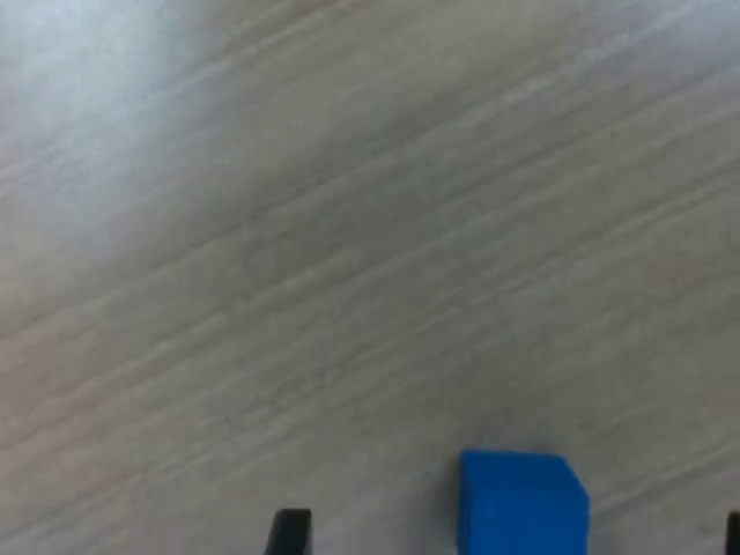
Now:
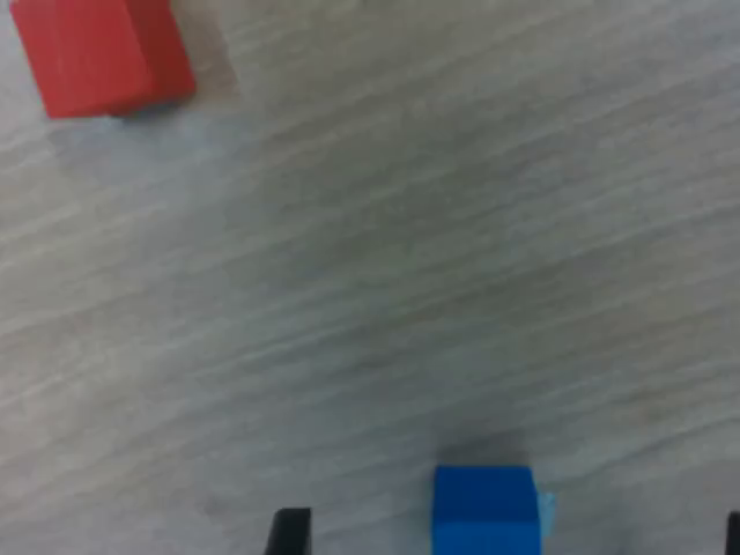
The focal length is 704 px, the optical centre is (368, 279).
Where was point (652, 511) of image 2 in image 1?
out of view
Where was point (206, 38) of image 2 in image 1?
out of view
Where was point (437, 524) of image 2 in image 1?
moved
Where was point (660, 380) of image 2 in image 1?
out of view
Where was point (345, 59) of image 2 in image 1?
out of view
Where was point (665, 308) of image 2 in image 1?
out of view
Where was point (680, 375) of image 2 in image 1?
out of view
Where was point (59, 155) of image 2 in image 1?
out of view
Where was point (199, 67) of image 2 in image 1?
out of view
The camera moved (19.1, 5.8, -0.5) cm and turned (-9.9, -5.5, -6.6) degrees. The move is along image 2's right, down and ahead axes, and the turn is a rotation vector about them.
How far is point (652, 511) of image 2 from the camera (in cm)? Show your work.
Match in image 1: out of view, so can't triangulate
Depth by eye ≈ 18.6 cm
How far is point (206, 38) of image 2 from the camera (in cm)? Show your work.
Match in image 1: out of view, so can't triangulate
Depth by eye ≈ 16.8 cm
